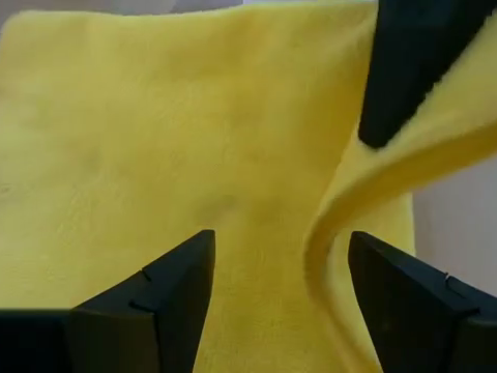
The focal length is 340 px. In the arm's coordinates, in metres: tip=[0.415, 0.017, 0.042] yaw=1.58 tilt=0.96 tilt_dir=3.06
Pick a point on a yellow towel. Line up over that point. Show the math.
Yellow towel: pixel (146, 128)
Spot straight below the gripper: (265, 292)
Offset right in the picture ≈ -0.065 m
Offset up in the picture ≈ 0.086 m
Picture right, in the arm's axes = (cos(yaw), sin(yaw)) = (cos(1.58), sin(1.58)) = (-0.009, 1.000)
Picture up, in the arm's axes = (-sin(yaw), cos(yaw)) = (-1.000, -0.009)
Move = offset right · picture right + offset up · picture up = -0.065 · (-0.009, 1.000) + 0.086 · (-1.000, -0.009) = (-0.085, -0.066) m
Goal = tip + move = (0.415, 0.017) + (-0.085, -0.066) = (0.330, -0.049) m
Distance to move = √((-0.085)² + (-0.066)²) = 0.108 m
Already lined up (within 0.02 m)? 0.108 ≥ 0.02, so no
